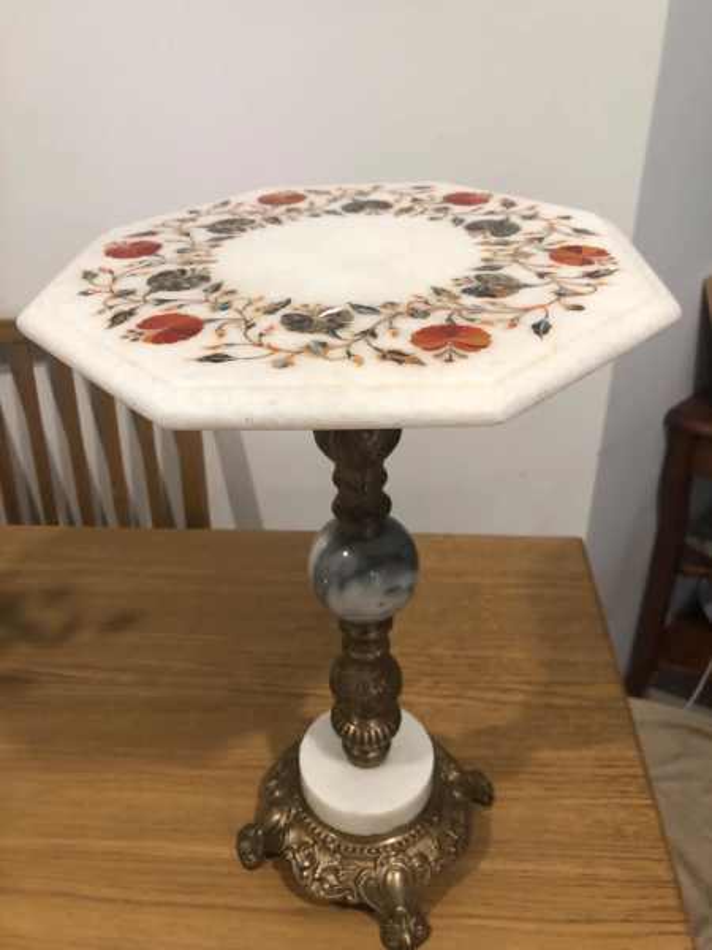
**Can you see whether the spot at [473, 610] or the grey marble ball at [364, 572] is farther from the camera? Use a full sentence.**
Of the spot at [473, 610] and the grey marble ball at [364, 572], the one farther from the camera is the spot at [473, 610].

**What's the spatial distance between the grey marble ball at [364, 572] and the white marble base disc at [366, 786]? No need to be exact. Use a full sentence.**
The distance of the grey marble ball at [364, 572] from the white marble base disc at [366, 786] is about 199 mm.

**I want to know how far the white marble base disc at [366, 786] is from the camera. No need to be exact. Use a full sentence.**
Along the camera's viewing axis, the white marble base disc at [366, 786] is 1037 mm out.

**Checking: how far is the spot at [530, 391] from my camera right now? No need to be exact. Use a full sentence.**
The estimated depth of the spot at [530, 391] from the camera is 781 mm.

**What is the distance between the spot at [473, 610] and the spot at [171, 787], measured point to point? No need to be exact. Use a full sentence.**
The direct distance between the spot at [473, 610] and the spot at [171, 787] works out to 370 mm.

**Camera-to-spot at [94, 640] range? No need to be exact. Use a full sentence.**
The camera sees the spot at [94, 640] at a depth of 1276 mm.

